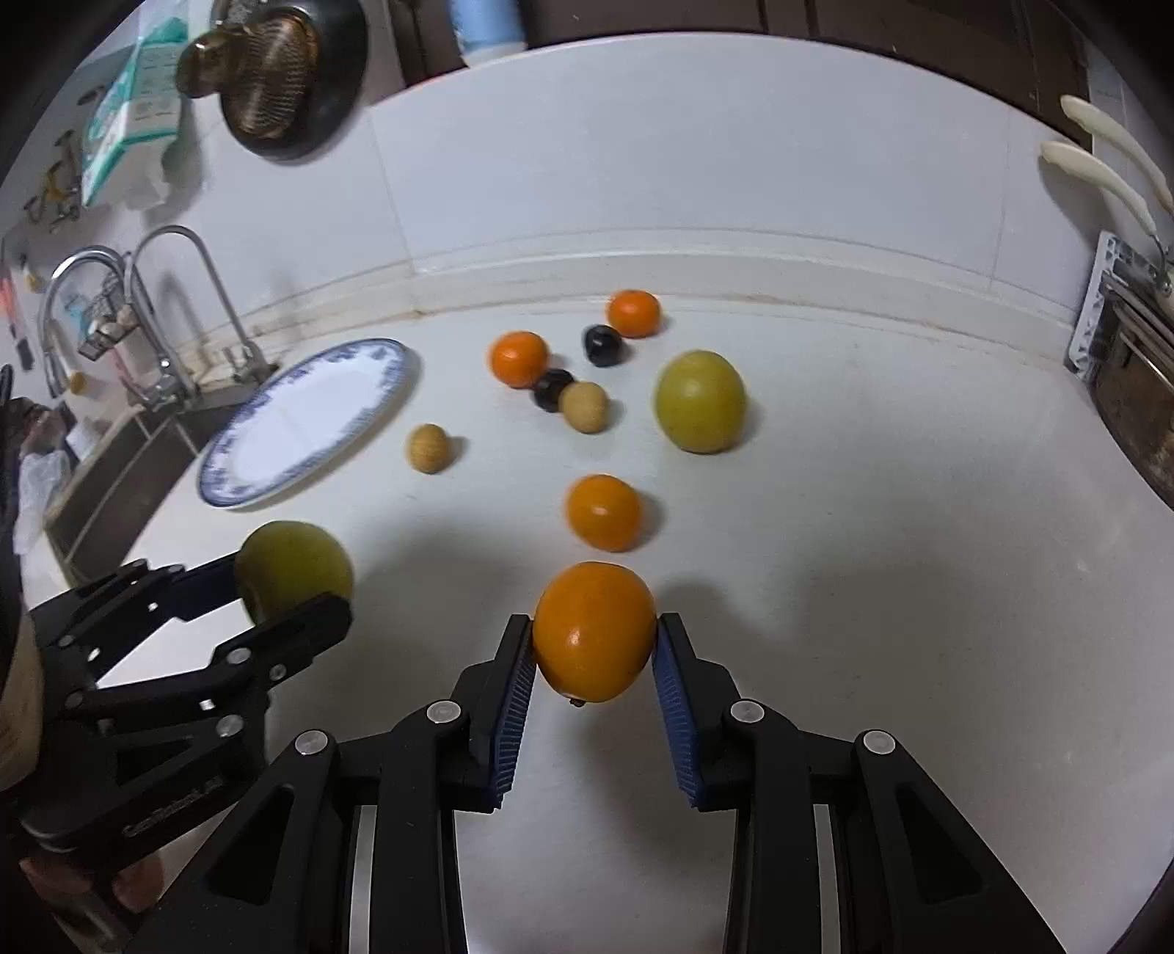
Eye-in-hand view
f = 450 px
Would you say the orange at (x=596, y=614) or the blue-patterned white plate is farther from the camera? The blue-patterned white plate.
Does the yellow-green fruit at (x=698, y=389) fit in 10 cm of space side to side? Yes.
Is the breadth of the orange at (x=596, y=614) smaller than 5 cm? Yes.
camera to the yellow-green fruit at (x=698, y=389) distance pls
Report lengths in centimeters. Around 20.2 cm.
